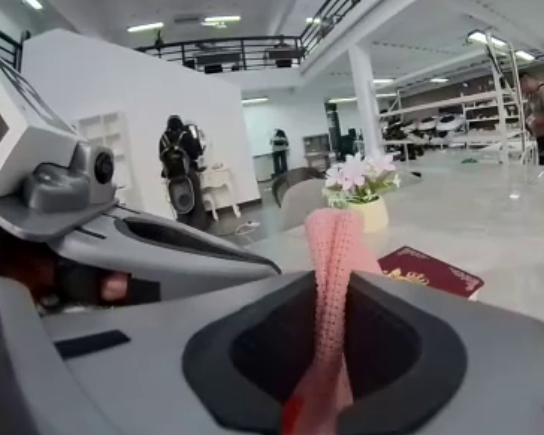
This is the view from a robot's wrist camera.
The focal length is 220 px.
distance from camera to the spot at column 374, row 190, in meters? Roughly 0.492 m
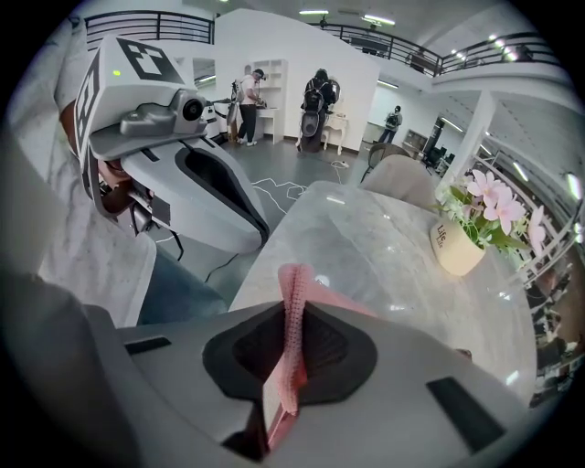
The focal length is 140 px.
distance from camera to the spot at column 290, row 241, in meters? Roughly 0.208 m
